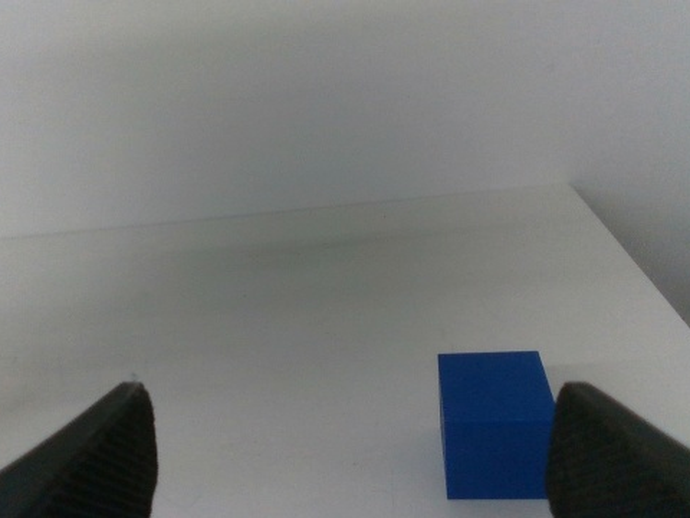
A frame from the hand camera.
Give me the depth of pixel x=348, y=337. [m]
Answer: 0.45 m.
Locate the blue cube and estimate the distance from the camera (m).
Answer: x=493, y=422, 0.29 m
